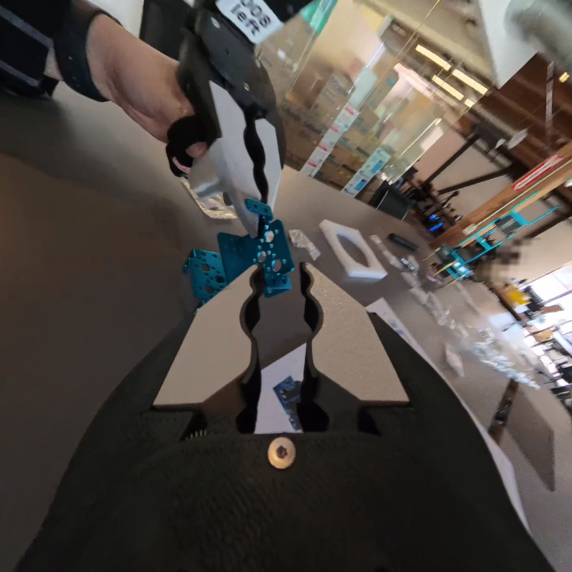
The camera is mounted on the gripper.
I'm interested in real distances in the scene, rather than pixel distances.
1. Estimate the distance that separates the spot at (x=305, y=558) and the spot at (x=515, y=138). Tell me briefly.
Estimated: 723.0 centimetres.
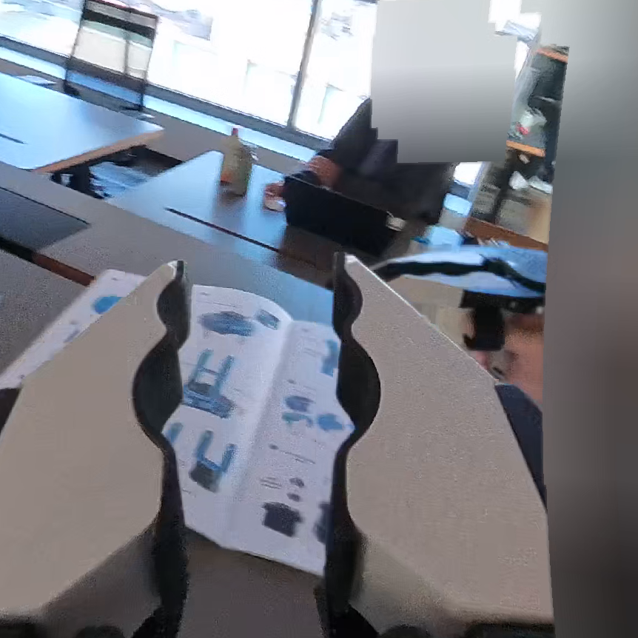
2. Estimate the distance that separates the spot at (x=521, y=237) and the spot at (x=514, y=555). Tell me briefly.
Estimated: 297.5 centimetres.
